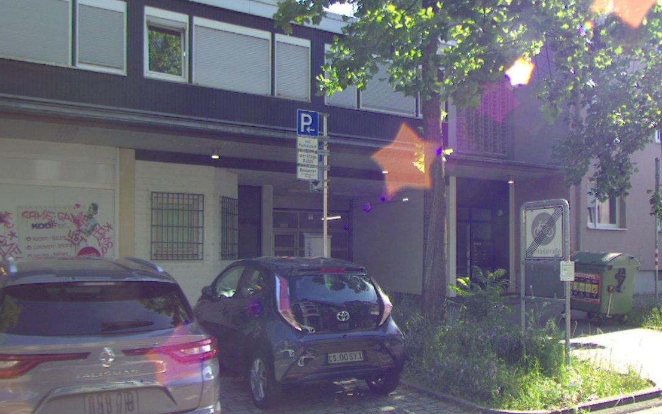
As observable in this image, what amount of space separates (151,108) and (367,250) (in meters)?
9.86

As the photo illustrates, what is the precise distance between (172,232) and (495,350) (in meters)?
8.38

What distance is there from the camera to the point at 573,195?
56.1 feet

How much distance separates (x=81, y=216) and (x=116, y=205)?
29.1 inches

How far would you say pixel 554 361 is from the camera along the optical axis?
6919 mm

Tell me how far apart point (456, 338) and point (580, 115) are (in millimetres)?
10136

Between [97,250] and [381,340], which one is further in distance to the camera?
[97,250]

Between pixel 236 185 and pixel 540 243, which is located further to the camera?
pixel 236 185

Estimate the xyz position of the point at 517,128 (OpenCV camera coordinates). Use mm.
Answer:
(5820, -2345, 18700)

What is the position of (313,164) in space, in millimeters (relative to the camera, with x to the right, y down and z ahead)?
(-312, -697, 10298)

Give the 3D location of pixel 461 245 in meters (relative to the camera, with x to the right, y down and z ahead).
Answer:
(4.08, 1.16, 18.40)

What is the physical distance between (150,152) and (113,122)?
94.5 inches

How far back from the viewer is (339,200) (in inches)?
857

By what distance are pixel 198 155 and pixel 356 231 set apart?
8939 mm

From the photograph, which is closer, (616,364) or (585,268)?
(616,364)

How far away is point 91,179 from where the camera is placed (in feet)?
40.8

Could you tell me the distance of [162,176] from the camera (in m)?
13.2

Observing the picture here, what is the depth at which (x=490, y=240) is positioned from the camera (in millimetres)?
19096

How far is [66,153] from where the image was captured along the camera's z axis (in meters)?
12.2

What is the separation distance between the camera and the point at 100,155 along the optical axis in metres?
12.5

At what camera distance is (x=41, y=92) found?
12045 mm

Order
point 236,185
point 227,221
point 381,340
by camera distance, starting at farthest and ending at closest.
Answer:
point 236,185 > point 227,221 > point 381,340

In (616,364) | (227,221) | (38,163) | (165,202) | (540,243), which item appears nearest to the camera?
(540,243)
